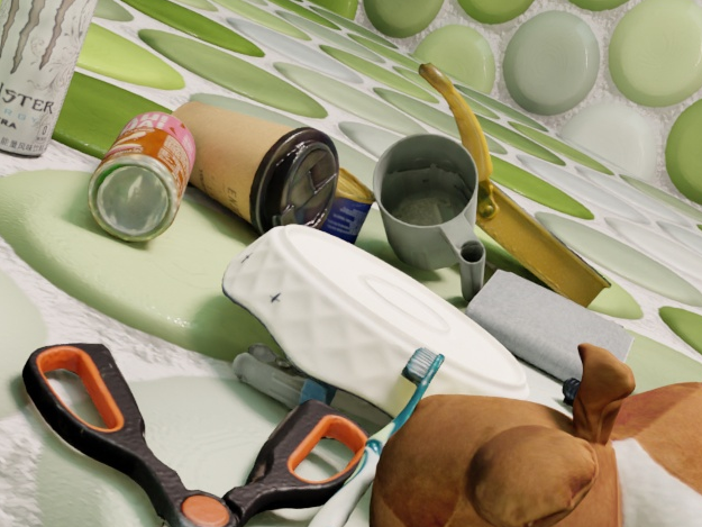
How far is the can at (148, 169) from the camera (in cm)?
71.0
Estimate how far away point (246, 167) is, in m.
0.76
